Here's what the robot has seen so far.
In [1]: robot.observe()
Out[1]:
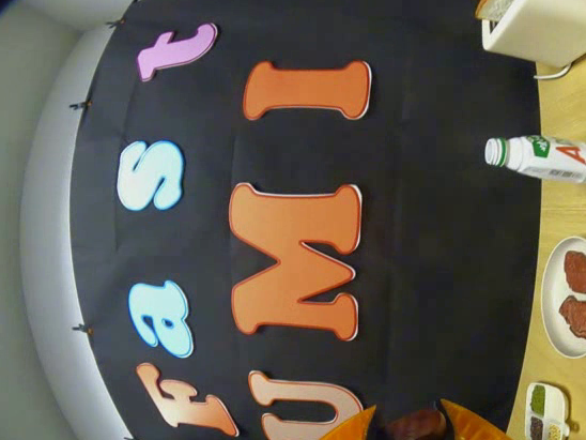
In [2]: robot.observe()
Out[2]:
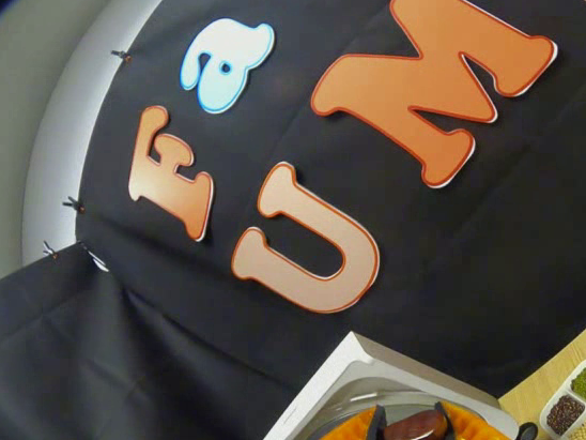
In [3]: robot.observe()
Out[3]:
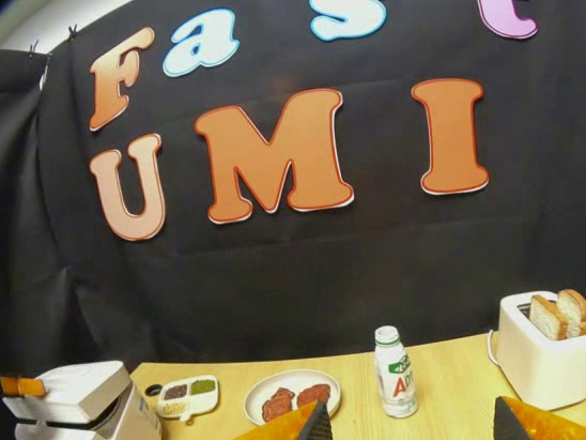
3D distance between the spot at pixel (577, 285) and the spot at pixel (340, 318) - 68 centimetres
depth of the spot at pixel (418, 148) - 74 centimetres
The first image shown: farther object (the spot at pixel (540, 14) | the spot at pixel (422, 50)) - the spot at pixel (422, 50)
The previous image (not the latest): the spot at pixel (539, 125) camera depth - 46 centimetres
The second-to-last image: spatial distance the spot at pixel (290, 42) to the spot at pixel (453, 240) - 56 centimetres
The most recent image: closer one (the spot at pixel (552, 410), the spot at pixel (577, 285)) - the spot at pixel (552, 410)
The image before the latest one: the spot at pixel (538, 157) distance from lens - 48 centimetres
